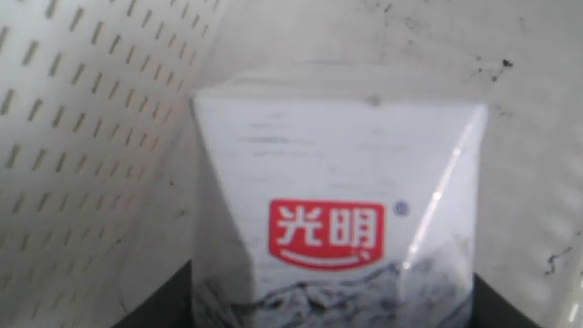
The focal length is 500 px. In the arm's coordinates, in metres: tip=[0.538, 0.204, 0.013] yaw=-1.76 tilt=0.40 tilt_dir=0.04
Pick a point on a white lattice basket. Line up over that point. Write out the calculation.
White lattice basket: pixel (532, 10)
Going straight down, the gripper lands at: (329, 288)
Offset right in the image ≈ 0.058 m
Offset up in the image ≈ 0.078 m
Image right, in the arm's axes = (cos(yaw), sin(yaw)) = (cos(-1.76), sin(-1.76)) = (-0.188, -0.982)
Image up, in the arm's axes = (-sin(yaw), cos(yaw)) = (0.982, -0.188)
Move = offset right × image right + offset up × image up = 0.058 × (-0.188, -0.982) + 0.078 × (0.982, -0.188) = (0.066, -0.072) m
Goal = tip + move = (0.538, 0.204) + (0.066, -0.072) = (0.604, 0.132) m
Distance to move = √(0.066² + (-0.072)²) = 0.098 m
Lined up to begin with (within 0.02 m)? 0.098 ≥ 0.02, so no
